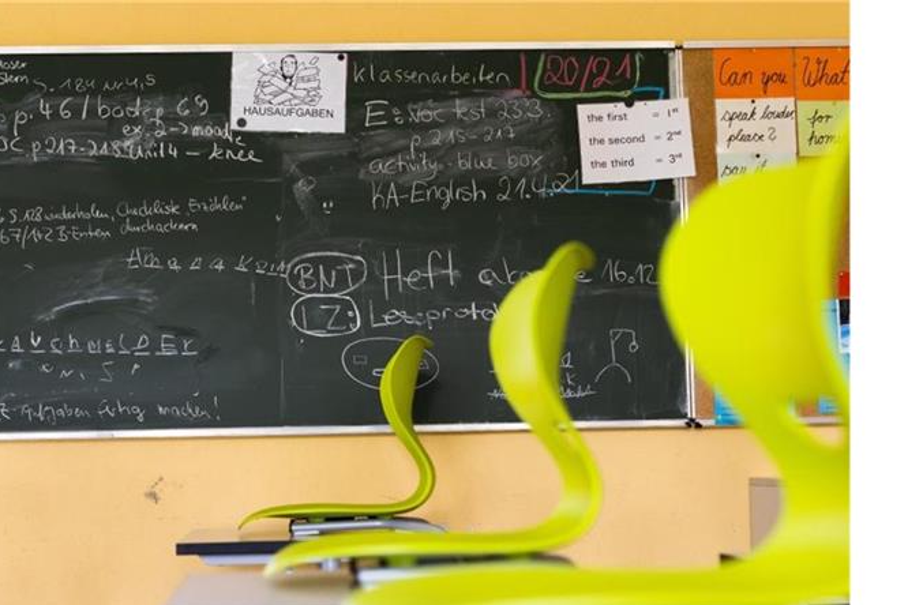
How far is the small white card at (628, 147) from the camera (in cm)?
444.1
